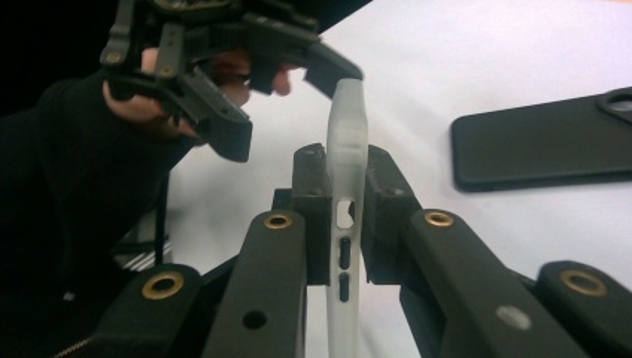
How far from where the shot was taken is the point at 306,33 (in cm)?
18.9

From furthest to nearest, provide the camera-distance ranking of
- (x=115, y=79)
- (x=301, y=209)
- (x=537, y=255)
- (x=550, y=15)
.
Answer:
1. (x=550, y=15)
2. (x=537, y=255)
3. (x=115, y=79)
4. (x=301, y=209)

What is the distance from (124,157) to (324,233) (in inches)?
9.21

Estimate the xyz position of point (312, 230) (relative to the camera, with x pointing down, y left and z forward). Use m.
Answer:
(0.013, 0.001, 0.083)

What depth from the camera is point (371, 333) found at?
20.5cm

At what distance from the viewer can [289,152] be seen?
14.07 inches

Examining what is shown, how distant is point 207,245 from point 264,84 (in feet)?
0.569

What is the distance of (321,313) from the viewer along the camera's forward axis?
0.225 meters

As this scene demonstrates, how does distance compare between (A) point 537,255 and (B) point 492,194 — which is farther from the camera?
(B) point 492,194

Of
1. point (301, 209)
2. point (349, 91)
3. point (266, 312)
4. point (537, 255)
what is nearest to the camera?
point (266, 312)

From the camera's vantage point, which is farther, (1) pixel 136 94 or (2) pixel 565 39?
(2) pixel 565 39

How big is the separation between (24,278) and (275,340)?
36.1cm

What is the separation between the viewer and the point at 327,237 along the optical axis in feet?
0.275

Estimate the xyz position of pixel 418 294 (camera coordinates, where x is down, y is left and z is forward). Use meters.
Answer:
(0.026, -0.023, 0.074)

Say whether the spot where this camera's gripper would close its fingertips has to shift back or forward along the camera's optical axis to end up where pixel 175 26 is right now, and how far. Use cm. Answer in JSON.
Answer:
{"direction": "forward", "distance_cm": 5.3}

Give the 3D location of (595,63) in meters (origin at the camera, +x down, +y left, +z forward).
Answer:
(-0.098, -0.238, 0.273)

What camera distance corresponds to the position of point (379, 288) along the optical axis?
0.221 m

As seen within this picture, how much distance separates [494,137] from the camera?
25.2cm

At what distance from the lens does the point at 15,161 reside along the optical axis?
0.261 meters

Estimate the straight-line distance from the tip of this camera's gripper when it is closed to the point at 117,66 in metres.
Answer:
0.113

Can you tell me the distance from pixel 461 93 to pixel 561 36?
0.361 feet

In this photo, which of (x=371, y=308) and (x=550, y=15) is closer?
(x=371, y=308)

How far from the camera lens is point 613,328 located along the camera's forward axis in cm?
5.0

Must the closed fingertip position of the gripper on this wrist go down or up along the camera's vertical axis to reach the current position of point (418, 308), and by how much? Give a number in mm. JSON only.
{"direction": "down", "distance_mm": 23}

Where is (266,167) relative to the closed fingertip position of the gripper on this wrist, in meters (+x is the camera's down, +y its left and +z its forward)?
(-0.018, 0.063, 0.243)

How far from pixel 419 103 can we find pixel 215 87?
9.53 inches

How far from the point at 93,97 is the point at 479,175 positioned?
0.291m
